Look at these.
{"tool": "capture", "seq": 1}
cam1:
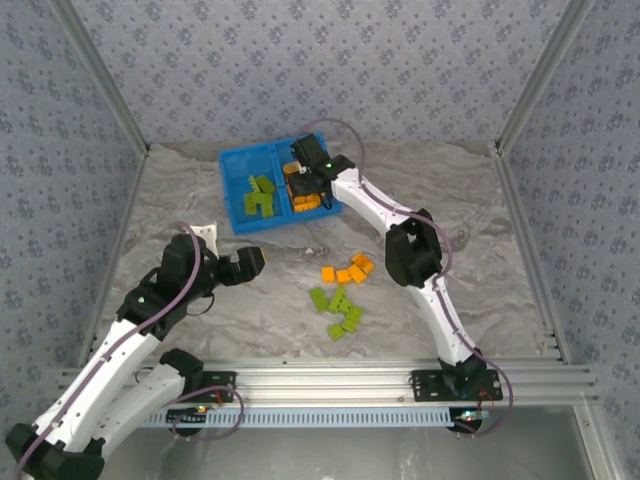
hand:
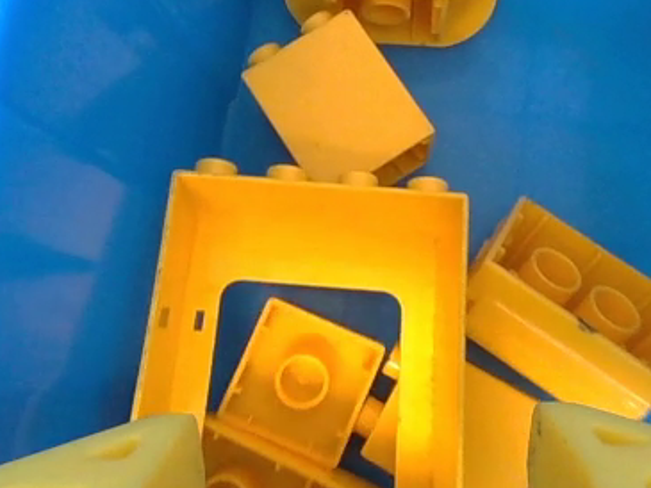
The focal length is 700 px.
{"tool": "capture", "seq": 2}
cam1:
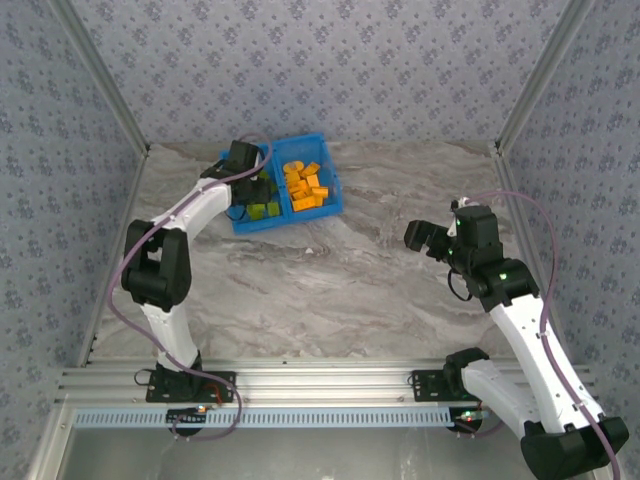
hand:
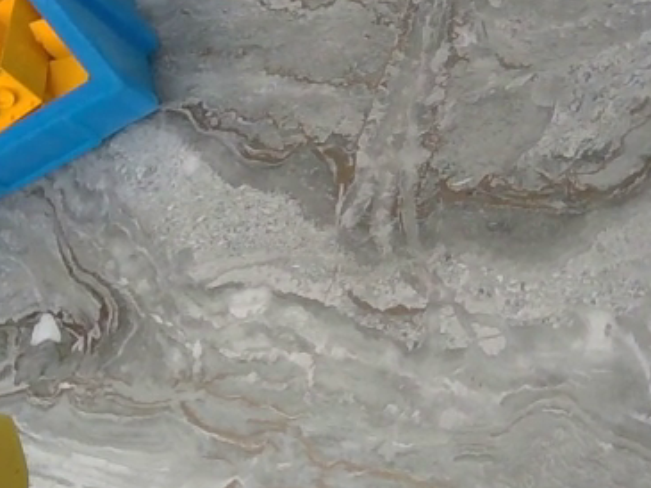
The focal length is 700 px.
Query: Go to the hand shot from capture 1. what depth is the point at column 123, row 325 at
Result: Close to 14.6 cm.
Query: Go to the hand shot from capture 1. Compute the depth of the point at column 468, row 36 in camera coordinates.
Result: About 19.3 cm.
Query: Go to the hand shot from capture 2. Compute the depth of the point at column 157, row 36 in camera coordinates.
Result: Estimated at 44.2 cm.
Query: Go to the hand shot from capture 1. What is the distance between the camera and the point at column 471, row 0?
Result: 18.2 cm or so.
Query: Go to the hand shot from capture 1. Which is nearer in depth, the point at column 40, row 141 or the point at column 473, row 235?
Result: Should be the point at column 40, row 141.
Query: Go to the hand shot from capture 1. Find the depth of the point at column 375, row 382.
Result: I'd say 17.3 cm.
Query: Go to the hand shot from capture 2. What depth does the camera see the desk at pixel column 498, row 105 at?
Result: It's 33.7 cm away.
